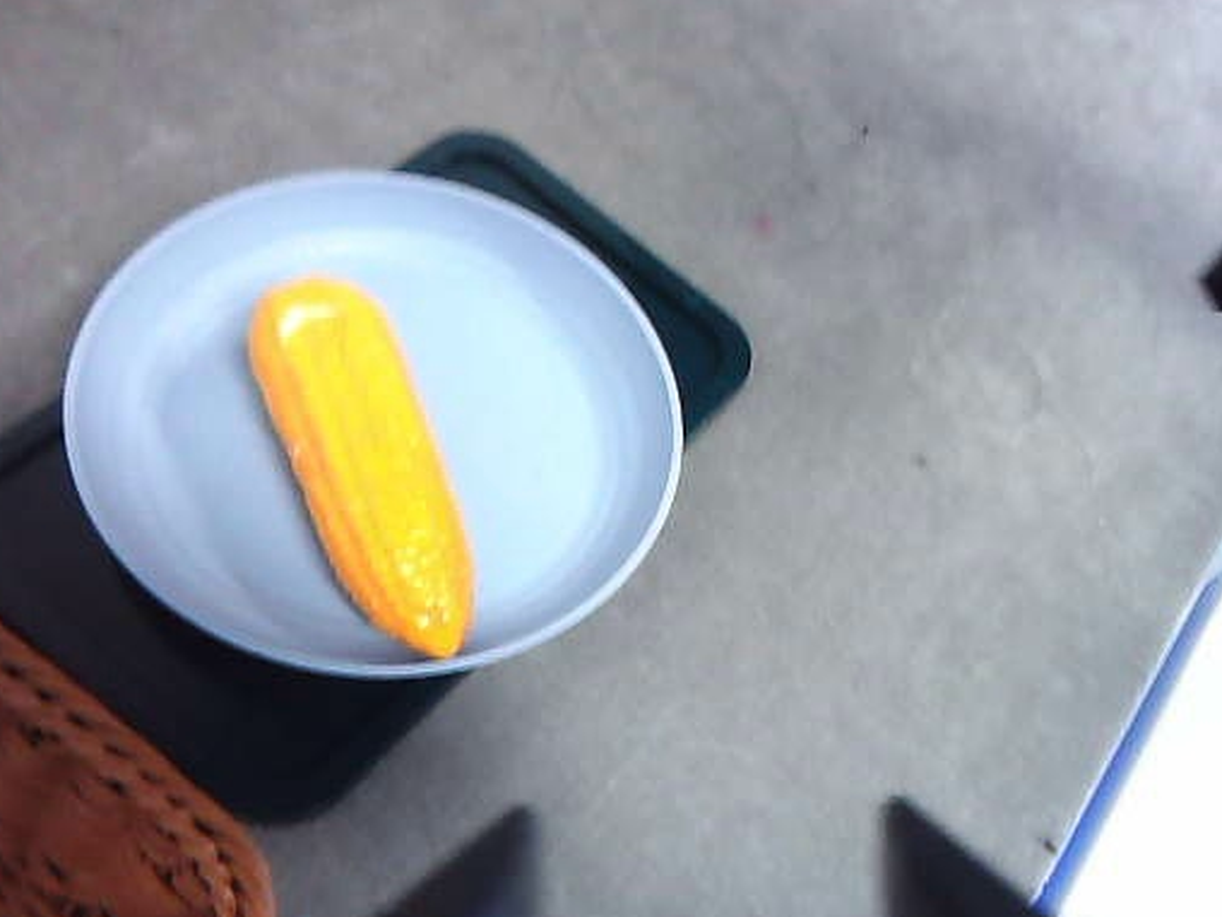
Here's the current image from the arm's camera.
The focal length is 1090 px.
How long would a straight line from the corn at pixel x=362, y=497 to the plate at pixel x=169, y=506 be? Report lengths in mm.
Answer:
66
How wide does the hand have to open to take the corn? Report lengths in mm.
Answer:
47
